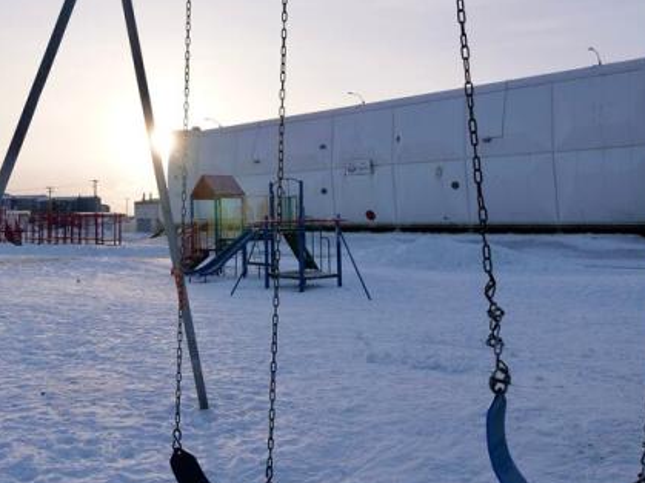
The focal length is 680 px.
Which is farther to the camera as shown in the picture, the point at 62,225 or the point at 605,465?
the point at 62,225

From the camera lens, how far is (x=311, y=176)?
2887 cm

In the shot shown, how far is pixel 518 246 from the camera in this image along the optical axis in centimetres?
2329

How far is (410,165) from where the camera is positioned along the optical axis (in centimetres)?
2626

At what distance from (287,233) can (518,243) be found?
1091 cm

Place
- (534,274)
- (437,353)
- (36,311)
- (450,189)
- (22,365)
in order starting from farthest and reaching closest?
(450,189), (534,274), (36,311), (437,353), (22,365)

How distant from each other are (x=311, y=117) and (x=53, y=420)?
2459cm

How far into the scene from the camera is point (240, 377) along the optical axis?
7.04 metres

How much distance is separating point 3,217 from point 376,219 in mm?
19828

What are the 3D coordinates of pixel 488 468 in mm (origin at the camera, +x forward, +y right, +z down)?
(4824, 1027, 1457)

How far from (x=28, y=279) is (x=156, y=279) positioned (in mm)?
3266

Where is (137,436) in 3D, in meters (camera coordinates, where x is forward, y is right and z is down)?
(5.07, -1.41, 1.47)

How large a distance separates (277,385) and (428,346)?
2.79m

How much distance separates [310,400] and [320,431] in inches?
34.1

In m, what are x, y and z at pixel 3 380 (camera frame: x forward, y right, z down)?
(6.43, -3.18, 1.41)

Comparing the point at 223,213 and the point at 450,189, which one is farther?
the point at 223,213

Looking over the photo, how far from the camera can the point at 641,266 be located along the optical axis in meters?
19.6

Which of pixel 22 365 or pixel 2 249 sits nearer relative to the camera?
pixel 22 365

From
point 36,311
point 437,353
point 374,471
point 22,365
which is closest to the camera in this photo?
point 374,471

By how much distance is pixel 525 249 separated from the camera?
75.1ft

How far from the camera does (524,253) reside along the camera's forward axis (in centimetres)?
2186

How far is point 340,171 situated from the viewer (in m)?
28.0

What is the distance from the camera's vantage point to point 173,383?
262 inches
